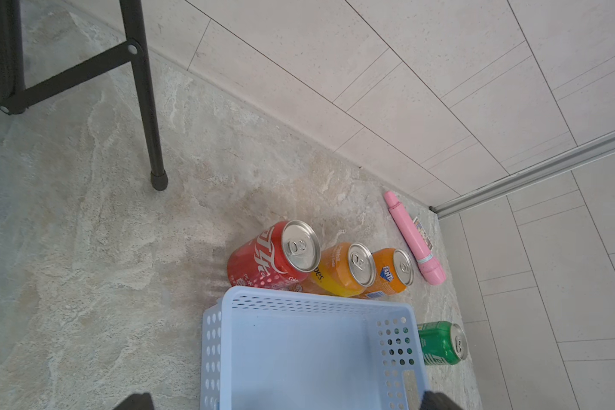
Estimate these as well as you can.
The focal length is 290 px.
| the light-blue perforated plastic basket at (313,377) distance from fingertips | 33 cm. |
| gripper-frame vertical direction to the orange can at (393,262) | Down. |
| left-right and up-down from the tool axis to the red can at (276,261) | 1 cm left; 6 cm down. |
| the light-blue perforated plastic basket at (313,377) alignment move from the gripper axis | 3 cm right; 25 cm down. |
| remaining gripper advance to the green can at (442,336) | 27 cm. |
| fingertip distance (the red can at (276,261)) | 20 cm. |
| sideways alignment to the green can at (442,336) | 24 cm right. |
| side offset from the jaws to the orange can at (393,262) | 15 cm right. |
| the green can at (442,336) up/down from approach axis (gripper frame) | 24 cm down. |
